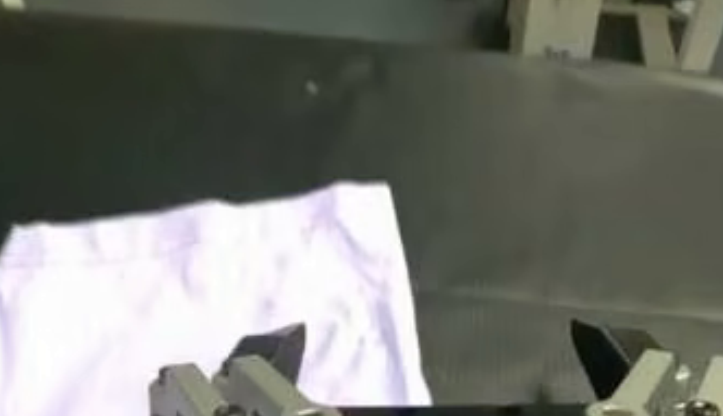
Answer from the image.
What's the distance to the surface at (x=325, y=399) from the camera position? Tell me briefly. The depth is 23.8 centimeters.
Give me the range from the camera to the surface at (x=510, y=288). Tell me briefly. Looks like 26.4 centimeters.
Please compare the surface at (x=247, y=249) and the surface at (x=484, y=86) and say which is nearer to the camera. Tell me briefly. The surface at (x=247, y=249), by the look of it.
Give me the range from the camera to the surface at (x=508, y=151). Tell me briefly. About 31.1 centimeters.
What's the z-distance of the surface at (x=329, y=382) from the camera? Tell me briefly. About 24.2 centimeters from the camera.
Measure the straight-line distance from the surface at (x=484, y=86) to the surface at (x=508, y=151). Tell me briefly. My estimate is 4.7 centimeters.
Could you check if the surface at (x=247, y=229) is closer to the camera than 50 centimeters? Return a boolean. true
